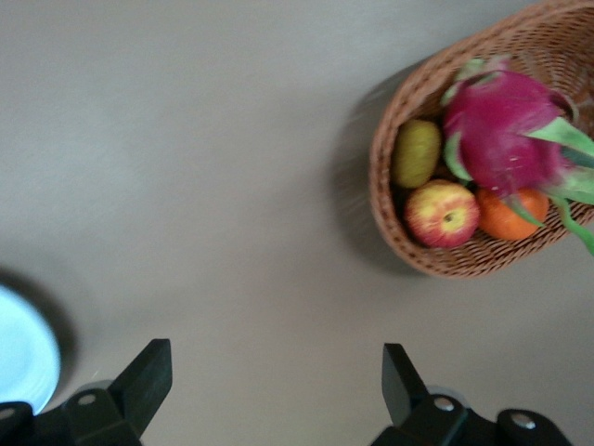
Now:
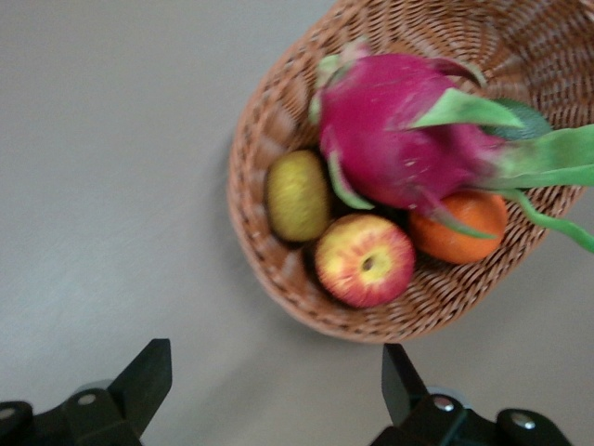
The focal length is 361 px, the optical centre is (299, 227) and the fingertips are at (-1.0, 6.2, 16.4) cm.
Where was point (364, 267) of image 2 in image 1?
[446, 218]
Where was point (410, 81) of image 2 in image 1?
[535, 102]
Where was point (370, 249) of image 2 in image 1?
[455, 208]
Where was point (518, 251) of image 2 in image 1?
[540, 243]
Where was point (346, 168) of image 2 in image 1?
[463, 147]
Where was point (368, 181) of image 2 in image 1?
[475, 161]
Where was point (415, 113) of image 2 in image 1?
[531, 127]
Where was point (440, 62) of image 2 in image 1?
[555, 94]
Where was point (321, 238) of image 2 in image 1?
[418, 189]
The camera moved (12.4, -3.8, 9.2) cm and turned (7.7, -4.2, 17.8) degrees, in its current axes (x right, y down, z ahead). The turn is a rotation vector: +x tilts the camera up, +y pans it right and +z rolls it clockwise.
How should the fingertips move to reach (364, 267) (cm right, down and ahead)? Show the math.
Same point in image 1: (446, 218)
Lens distortion: small
With the camera's turn undone = (446, 218) rotated by (-7.7, 4.2, -17.8) degrees = (474, 216)
Disparity in x = 474 - 364 = 110 px
Pixels from centre = 474 - 299 = 175 px
Depth = (focal length * move right - pixels from centre * move ahead) / disparity = (361 * 12.4 - 175 * 9.2) / 110 = (4476.4 - 1610) / 110 = 2866.4 / 110 = 26.1 cm
Right of the camera = (x - centre x) * depth / focal length = (364 - 299) * 26.1 / 361 = 4.7 cm
Down from the camera = (y - centre y) * depth / focal length = (267 - 227) * 26.1 / 361 = 2.9 cm
From the fingertips = (right, down, depth) - fingertips = (4.7, 2.9, 26.1) - (-1.0, 6.2, 16.4) = (5.7, -3.3, 9.7) cm
Would closing now pinch that exact spot? no
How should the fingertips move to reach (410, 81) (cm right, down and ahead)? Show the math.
Same point in image 1: (535, 102)
Lens distortion: small
With the camera's turn undone = (535, 102) rotated by (-7.7, 4.2, -17.8) degrees = (518, 80)
Disparity in x = 518 - 410 = 108 px
Pixels from centre = 518 - 299 = 219 px
Depth = (focal length * move right - pixels from centre * move ahead) / disparity = (361 * 12.4 - 219 * 9.2) / 108 = (4476.4 - 2014.8) / 108 = 2461.6 / 108 = 22.8 cm
Right of the camera = (x - centre x) * depth / focal length = (410 - 299) * 22.8 / 361 = 7.0 cm
Down from the camera = (y - centre y) * depth / focal length = (81 - 227) * 22.8 / 361 = -9.2 cm
From the fingertips = (right, down, depth) - fingertips = (7.0, -9.2, 22.8) - (-1.0, 6.2, 16.4) = (8.0, -15.4, 6.4) cm
Would closing now pinch that exact spot? no
